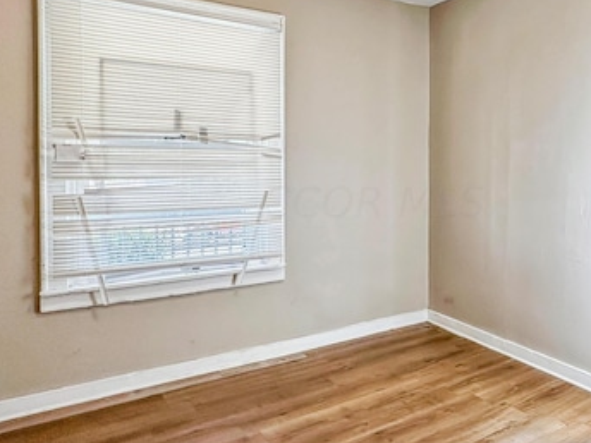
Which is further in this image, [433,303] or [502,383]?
[433,303]

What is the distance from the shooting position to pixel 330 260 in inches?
137

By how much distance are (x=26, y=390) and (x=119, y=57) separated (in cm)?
185

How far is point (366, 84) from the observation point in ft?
11.5

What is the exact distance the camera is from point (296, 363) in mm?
3227

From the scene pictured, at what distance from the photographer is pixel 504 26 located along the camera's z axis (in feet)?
9.73

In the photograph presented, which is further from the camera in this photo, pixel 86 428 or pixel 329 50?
pixel 329 50

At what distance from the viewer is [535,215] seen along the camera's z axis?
9.36 feet

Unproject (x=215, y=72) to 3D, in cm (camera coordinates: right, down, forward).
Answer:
(-47, -93, 302)

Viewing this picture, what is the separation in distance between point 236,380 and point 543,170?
7.62 feet

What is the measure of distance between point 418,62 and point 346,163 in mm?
1083

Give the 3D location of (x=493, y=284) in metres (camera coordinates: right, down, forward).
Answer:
(1.43, 0.45, 3.20)

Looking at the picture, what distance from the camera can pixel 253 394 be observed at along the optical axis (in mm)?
2835

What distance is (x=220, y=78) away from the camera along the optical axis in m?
3.04

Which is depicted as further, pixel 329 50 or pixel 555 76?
pixel 329 50

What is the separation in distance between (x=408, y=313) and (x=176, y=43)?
2592 mm

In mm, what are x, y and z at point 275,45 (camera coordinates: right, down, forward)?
(-108, -1182, 3167)

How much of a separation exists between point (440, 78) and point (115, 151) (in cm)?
239

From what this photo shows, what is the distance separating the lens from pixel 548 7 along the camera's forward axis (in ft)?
8.65

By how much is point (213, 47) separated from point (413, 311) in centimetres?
249

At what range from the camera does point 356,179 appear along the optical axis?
3.51m

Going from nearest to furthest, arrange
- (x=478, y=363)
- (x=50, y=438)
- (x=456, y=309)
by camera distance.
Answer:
(x=50, y=438) < (x=478, y=363) < (x=456, y=309)

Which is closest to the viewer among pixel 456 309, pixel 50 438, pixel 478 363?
pixel 50 438
